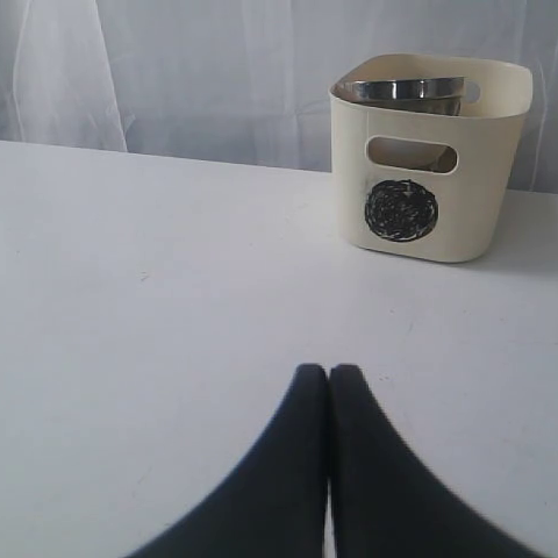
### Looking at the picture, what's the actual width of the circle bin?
15.7 centimetres

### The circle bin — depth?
48.5 centimetres

